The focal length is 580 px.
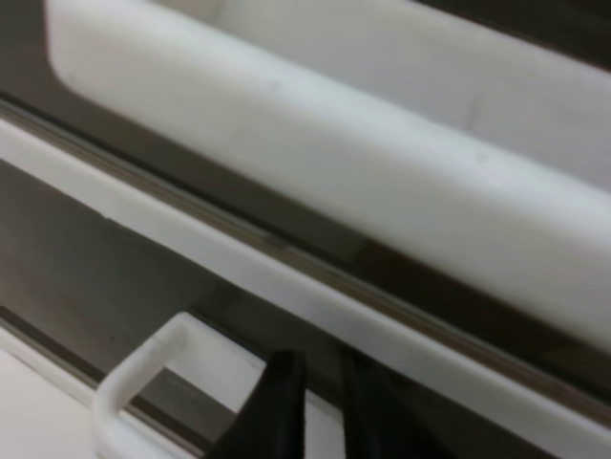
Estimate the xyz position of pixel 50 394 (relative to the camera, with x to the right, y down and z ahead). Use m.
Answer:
(-0.086, 0.055, 0.195)

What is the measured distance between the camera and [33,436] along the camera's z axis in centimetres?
18.3

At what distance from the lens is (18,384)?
0.195 meters

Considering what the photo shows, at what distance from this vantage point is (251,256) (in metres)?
0.110

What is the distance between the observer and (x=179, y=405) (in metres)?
0.179

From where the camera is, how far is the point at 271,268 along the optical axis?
0.109 metres

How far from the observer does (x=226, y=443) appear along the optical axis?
0.083m

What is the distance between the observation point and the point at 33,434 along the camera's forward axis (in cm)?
18.3

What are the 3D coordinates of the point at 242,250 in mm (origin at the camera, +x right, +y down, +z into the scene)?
(-13, 4, 111)

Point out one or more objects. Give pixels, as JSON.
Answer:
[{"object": "bottom handle", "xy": [143, 369]}]

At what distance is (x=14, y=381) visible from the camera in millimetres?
196
